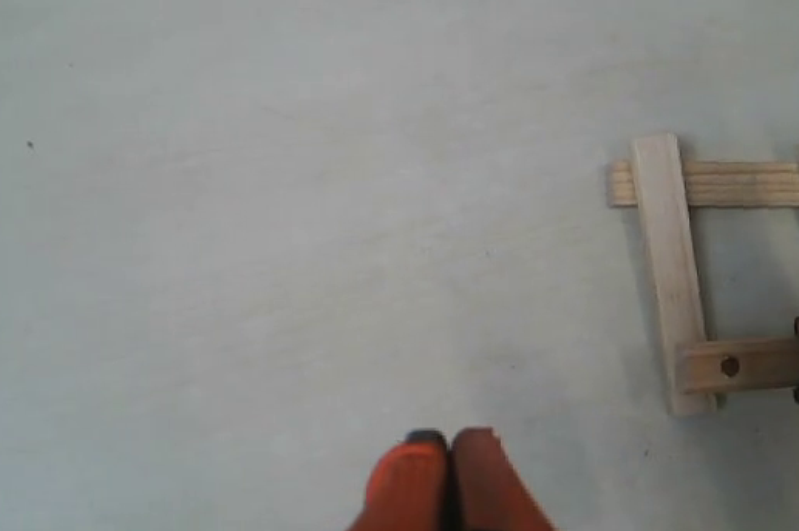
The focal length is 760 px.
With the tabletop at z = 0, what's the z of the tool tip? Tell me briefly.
The tips are 160 millimeters up.
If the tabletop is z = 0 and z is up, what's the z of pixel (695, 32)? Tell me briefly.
Its height is 0 millimeters.
